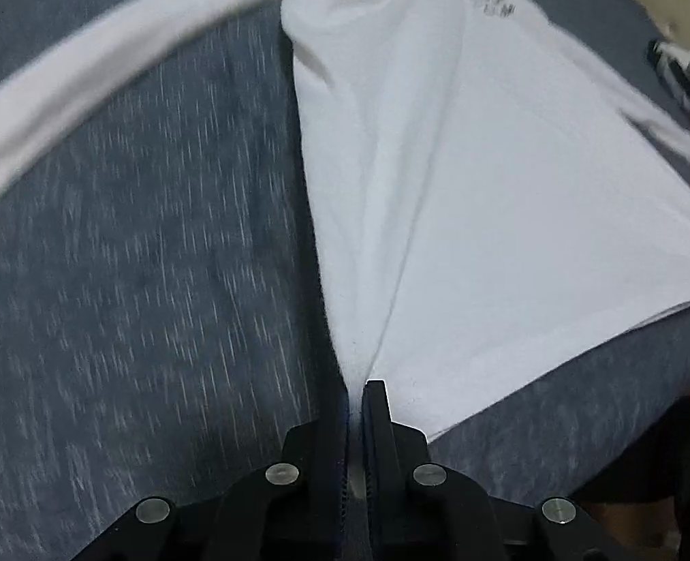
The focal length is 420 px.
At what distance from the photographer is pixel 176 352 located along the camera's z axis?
20.4 cm

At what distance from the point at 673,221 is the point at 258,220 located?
16.48 inches

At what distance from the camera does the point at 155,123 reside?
24.9 centimetres

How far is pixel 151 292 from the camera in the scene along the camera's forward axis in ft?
0.695

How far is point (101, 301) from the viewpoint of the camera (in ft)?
0.657

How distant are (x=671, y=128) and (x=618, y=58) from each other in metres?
0.186

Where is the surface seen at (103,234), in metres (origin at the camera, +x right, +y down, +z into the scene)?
(-0.139, -0.026, 0.213)

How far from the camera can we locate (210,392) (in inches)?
7.96

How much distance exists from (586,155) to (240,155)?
333 millimetres

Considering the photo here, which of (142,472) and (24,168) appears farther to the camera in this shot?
(24,168)

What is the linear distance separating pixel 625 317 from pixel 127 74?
1.347 ft

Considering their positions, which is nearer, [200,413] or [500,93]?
[200,413]

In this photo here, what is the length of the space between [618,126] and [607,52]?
0.321m

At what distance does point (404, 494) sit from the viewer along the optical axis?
7.6 cm

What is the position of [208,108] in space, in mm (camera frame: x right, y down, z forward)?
(-96, -119, 266)

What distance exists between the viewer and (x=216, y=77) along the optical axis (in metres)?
0.278

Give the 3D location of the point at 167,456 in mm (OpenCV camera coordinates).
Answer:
(-88, 87, 183)

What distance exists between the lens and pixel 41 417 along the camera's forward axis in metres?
0.167

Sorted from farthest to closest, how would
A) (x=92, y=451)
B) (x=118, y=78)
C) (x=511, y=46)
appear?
1. (x=511, y=46)
2. (x=118, y=78)
3. (x=92, y=451)

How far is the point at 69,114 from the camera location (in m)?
0.223

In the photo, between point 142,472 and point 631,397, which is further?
point 631,397

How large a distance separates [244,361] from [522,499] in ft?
0.638

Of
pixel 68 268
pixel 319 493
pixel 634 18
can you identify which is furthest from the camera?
pixel 634 18
